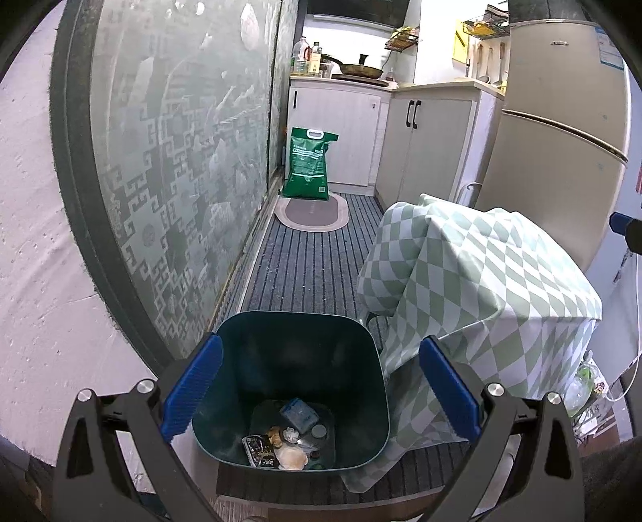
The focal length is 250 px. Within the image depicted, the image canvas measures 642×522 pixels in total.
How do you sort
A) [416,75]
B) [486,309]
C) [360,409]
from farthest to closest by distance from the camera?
[416,75] > [360,409] > [486,309]

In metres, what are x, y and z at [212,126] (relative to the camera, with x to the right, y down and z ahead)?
(-0.199, -0.258, 0.374)

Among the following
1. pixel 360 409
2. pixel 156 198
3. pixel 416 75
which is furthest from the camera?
pixel 416 75

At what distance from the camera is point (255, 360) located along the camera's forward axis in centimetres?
38.7

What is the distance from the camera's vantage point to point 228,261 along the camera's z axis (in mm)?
599

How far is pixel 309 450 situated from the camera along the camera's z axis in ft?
1.291

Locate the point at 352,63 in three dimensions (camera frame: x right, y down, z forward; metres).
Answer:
(0.240, -1.436, 1.300)

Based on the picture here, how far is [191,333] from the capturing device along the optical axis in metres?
0.384

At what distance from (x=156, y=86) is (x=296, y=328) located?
382mm

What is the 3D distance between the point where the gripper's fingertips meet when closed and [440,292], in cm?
16.7

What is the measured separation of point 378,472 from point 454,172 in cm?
75.7

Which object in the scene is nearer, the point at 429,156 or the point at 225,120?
the point at 225,120

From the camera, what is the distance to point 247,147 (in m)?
0.641

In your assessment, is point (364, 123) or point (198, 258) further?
point (364, 123)

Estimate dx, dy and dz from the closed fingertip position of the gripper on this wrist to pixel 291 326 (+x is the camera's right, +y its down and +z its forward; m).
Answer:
(-0.039, 0.054, 0.222)

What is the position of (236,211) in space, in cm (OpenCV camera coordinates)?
(-22.2, -14.6, 62.5)

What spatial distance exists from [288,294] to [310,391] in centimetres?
36.8

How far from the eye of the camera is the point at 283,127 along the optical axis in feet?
4.360

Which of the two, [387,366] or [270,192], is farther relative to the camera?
[270,192]

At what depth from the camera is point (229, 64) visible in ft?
1.181

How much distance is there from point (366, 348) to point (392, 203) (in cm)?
100.8

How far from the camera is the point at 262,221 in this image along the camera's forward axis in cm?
94.8

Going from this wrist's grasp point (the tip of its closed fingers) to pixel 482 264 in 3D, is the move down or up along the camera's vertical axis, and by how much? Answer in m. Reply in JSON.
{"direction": "up", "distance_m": 0.036}

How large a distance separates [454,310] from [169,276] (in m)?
0.359

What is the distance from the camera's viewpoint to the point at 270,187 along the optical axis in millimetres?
1116

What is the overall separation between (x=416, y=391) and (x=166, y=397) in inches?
9.55

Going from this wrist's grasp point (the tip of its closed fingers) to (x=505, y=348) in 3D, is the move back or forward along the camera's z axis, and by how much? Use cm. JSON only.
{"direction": "forward", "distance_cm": 2.3}
